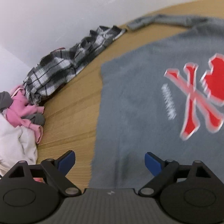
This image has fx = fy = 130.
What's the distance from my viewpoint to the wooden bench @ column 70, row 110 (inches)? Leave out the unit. 15.9
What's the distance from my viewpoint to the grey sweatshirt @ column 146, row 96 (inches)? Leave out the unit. 10.0
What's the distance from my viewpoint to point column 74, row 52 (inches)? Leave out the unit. 23.8
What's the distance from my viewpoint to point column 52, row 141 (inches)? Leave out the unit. 14.8
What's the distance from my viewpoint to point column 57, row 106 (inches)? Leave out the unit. 18.9
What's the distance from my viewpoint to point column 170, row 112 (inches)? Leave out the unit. 8.1
